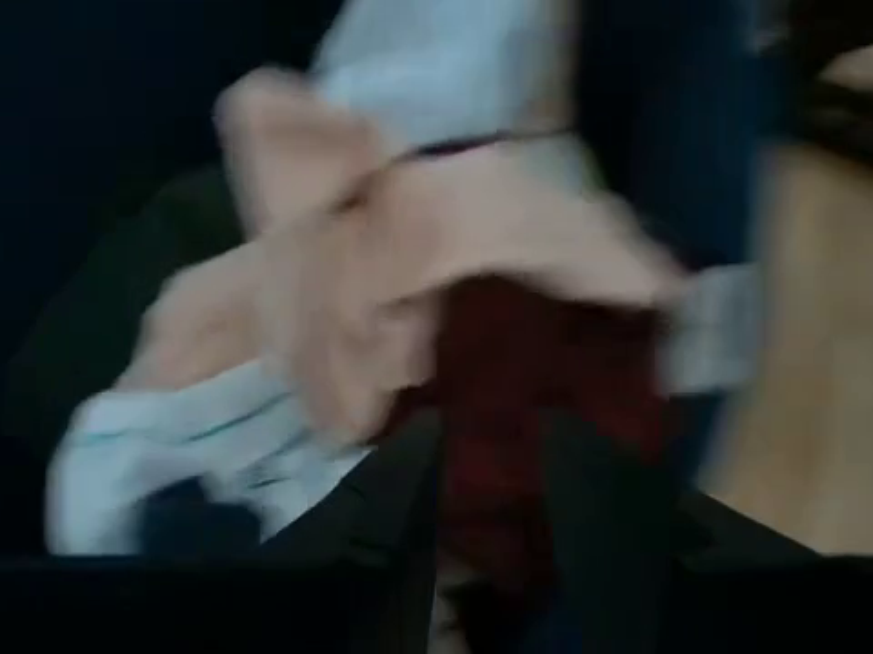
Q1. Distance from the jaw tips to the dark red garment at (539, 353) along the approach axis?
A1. 8.8 centimeters.

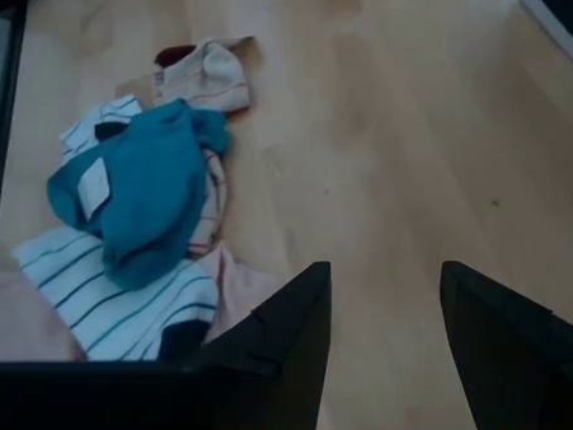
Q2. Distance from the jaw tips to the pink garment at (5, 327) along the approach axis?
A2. 15.5 centimeters.

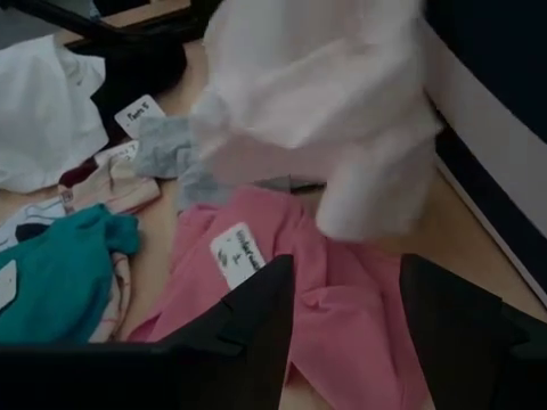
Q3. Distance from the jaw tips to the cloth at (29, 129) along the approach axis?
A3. 29.1 centimeters.

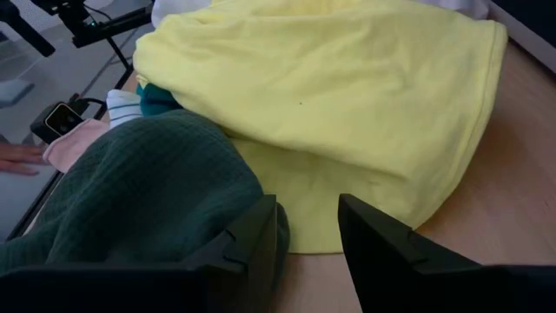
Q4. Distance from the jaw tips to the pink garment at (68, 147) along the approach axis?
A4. 23.4 centimeters.

